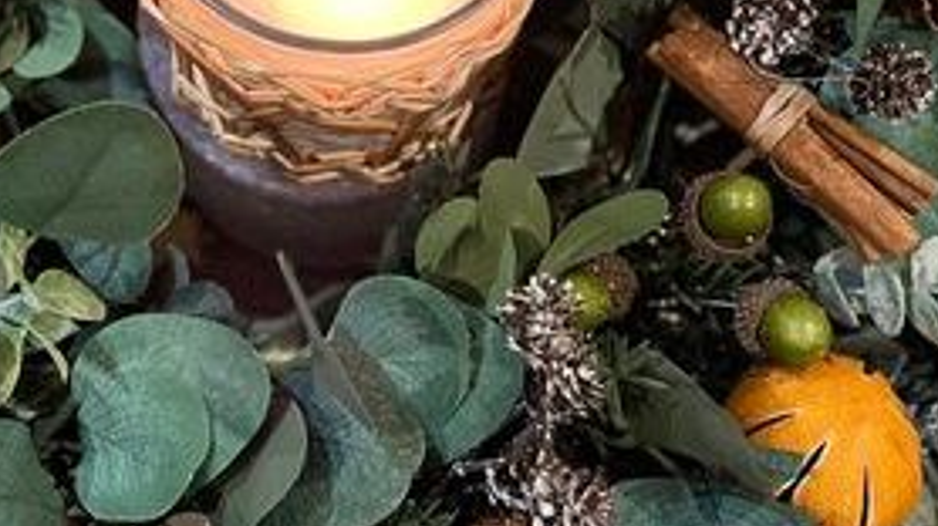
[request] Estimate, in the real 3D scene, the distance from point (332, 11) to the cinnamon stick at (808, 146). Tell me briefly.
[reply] roughly 12.3 centimetres
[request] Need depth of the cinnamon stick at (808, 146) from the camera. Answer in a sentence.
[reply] The camera is 81.6 centimetres from the cinnamon stick at (808, 146).
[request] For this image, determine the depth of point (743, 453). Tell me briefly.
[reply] Approximately 78.5 centimetres.
